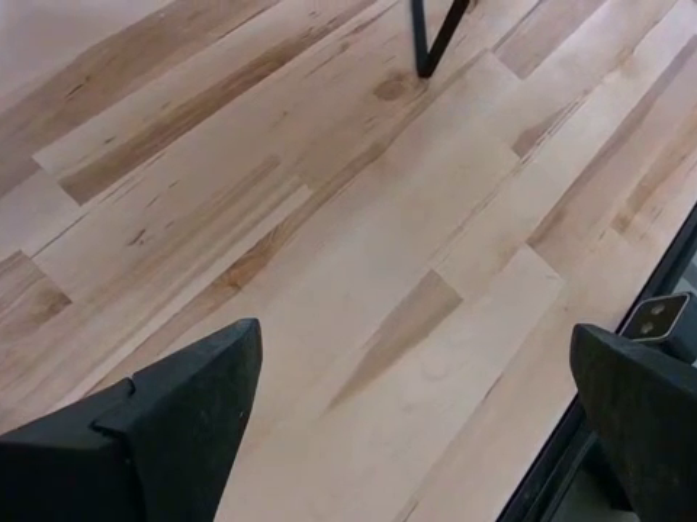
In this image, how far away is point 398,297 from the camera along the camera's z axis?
31.4 centimetres

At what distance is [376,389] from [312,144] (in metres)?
0.175

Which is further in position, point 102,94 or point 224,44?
point 224,44

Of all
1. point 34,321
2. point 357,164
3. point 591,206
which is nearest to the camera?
point 34,321

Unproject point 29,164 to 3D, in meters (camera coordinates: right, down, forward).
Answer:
(-0.193, -0.059, 0.297)

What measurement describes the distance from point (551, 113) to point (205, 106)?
278 millimetres

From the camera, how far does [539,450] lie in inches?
11.81

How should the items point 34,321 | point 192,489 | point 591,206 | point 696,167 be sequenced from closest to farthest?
point 192,489
point 34,321
point 591,206
point 696,167

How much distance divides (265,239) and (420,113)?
6.24 inches

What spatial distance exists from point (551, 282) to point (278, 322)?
0.658 feet

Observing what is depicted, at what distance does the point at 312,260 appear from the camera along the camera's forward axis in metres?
0.311

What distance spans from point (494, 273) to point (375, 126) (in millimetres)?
140

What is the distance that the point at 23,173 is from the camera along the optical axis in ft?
0.965

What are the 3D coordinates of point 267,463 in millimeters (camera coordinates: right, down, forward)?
(-45, 115, 269)

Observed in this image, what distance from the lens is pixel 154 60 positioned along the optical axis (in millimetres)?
334

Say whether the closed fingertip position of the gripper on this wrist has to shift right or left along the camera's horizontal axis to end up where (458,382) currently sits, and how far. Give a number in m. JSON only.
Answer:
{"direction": "right", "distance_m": 0.055}

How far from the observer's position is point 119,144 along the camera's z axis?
12.25 inches

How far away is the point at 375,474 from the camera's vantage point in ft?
0.911

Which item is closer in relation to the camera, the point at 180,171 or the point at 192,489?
the point at 192,489

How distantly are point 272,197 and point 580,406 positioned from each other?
25.6cm

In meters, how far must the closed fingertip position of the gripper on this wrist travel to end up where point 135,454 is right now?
0.065

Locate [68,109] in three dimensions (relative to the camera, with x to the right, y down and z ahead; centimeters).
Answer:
(-17.8, -9.7, 31.2)

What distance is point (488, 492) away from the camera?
0.939 feet

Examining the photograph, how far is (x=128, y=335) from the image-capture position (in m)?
0.277

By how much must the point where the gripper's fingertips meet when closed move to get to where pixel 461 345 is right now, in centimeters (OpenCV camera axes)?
(5.8, 3.7, 20.3)

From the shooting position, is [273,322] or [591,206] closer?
[273,322]

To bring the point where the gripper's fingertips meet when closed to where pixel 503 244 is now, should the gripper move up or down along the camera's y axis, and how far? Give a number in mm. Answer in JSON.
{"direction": "up", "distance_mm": 32}
